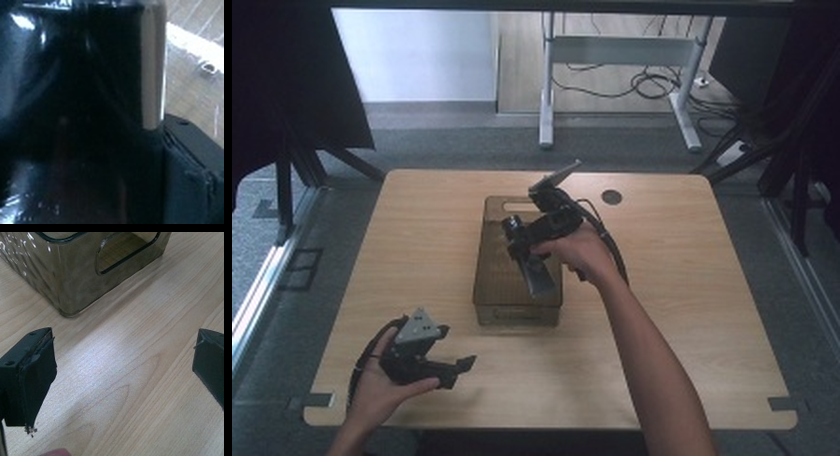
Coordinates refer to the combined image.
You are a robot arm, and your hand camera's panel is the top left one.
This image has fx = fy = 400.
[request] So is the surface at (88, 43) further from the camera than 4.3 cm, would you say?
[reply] Yes
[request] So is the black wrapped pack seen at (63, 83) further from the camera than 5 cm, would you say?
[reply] Yes
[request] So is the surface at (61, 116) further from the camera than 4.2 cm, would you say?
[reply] Yes
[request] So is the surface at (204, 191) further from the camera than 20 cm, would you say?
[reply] No
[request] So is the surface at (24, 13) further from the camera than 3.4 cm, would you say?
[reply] Yes
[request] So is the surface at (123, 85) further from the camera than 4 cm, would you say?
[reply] Yes
